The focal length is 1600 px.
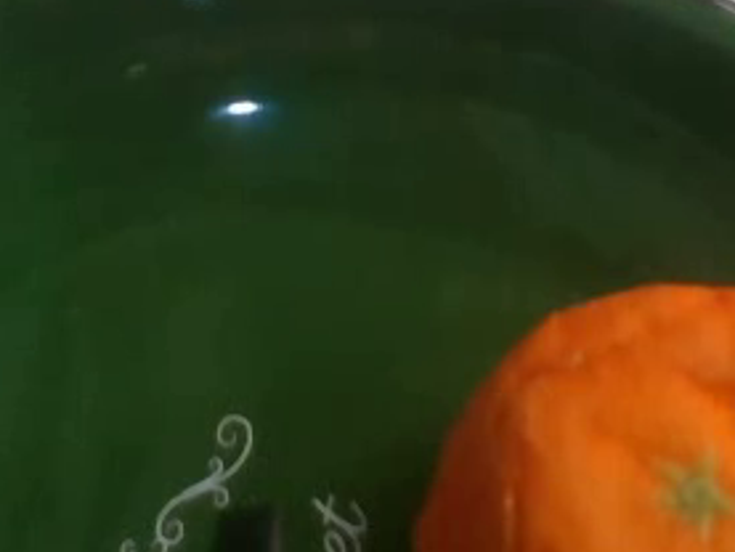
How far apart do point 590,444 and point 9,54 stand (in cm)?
10.8

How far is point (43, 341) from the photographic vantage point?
238 mm

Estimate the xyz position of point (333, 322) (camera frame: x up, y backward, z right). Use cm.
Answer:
(-0.7, -24.4, -0.5)

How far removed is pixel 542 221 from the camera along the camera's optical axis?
25.1 cm

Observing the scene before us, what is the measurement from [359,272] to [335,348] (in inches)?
0.53

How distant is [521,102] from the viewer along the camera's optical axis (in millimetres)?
252

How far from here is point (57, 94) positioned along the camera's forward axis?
0.24 m

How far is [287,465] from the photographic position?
23.3 centimetres

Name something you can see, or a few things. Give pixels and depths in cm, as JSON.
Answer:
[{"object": "small wrinkled orange fruit", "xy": [667, 529], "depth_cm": 18.3}]

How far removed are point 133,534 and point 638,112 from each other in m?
0.10

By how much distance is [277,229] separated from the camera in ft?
0.82

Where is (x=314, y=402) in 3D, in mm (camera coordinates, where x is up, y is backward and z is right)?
(-19, -238, -8)

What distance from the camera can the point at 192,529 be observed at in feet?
0.75

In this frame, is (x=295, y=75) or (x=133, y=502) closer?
(x=133, y=502)

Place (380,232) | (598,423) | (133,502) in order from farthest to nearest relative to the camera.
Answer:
(380,232) → (133,502) → (598,423)

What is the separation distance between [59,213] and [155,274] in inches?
0.69

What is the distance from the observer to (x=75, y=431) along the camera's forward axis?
233mm

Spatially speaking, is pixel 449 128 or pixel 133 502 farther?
pixel 449 128
